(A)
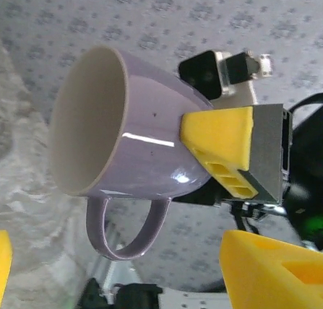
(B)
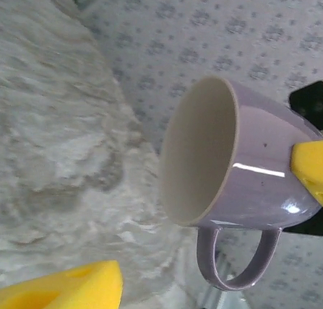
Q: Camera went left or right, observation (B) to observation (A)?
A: right
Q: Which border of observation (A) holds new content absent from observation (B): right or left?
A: right
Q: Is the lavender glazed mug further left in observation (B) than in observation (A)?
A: no
